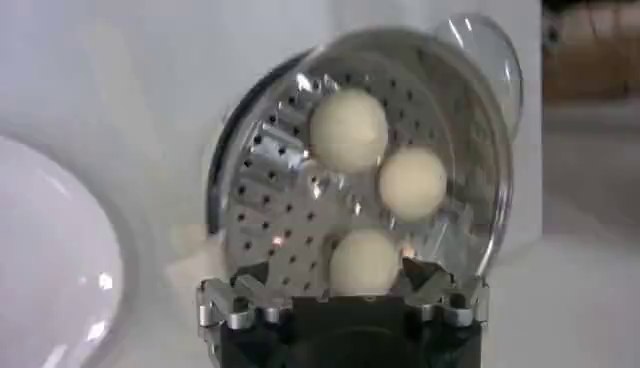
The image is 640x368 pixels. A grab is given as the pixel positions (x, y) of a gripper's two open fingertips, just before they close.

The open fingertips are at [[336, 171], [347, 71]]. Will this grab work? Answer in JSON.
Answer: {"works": false, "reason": "blocked"}

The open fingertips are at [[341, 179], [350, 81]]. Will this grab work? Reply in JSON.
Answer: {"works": true}

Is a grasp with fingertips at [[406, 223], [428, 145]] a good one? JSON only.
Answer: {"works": true}

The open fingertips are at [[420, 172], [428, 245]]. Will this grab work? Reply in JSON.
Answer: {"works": false, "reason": "finger_hits_object"}

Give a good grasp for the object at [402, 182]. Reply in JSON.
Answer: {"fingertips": [[395, 223], [419, 140]]}

